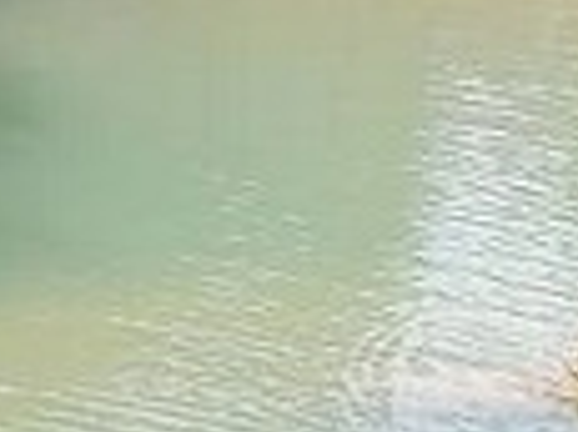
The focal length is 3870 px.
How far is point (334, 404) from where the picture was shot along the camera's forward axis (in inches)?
700

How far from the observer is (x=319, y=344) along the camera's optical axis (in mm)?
18762

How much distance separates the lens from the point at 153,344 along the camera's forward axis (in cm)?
1860

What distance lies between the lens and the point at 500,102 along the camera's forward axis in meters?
24.6

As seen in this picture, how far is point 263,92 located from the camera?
24.9 meters

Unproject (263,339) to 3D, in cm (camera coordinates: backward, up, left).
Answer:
(-1884, -59, 13)

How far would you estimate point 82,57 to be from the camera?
2595 centimetres

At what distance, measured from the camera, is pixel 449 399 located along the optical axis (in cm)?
1798

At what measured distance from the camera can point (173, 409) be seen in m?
17.5

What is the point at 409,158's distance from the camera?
23242 mm

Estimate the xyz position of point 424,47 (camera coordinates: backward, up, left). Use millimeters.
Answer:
(-26416, 1136, -903)
